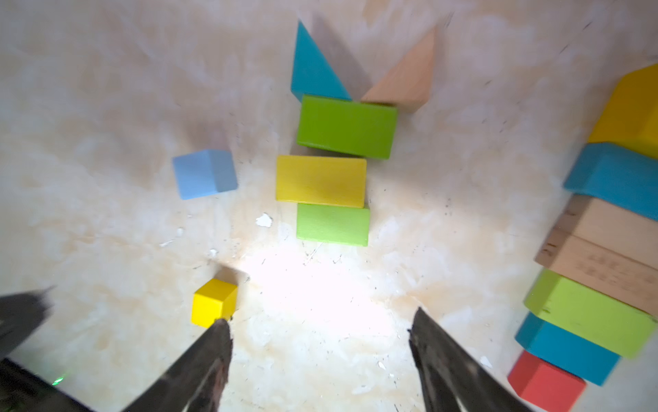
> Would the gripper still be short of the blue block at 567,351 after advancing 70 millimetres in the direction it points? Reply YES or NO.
NO
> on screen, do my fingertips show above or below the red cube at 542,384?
In the photo, the fingertips are above the red cube at 542,384.
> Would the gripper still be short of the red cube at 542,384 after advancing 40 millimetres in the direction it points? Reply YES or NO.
NO
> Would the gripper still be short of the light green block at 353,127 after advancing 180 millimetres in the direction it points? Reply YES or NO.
NO
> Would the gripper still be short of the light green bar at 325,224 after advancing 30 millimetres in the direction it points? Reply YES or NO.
YES
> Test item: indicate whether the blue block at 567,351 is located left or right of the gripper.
It's right for the blue block at 567,351.
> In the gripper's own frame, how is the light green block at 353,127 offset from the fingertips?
Move 0.7 inches to the right, 2.4 inches up and 3.4 inches forward.
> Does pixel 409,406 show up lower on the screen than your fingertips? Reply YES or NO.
YES.
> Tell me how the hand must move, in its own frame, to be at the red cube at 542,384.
Using the gripper's own axes, the move from the fingertips to the red cube at 542,384 is 5.9 inches to the right, 3.4 inches down and 1.1 inches forward.
